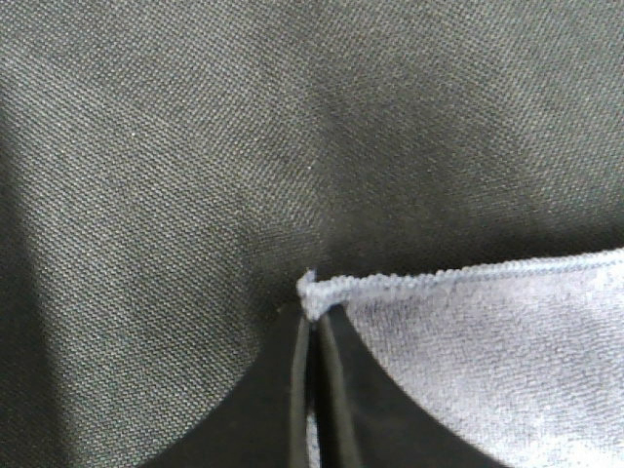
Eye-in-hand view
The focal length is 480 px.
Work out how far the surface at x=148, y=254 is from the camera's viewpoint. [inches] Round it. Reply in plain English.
Roughly 7 inches from the viewpoint.
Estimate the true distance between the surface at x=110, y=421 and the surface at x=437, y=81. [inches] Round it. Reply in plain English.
That's roughly 7 inches.
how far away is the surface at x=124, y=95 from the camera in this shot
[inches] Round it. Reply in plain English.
It's about 7 inches away.
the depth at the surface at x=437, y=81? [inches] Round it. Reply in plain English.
The depth is 7 inches.
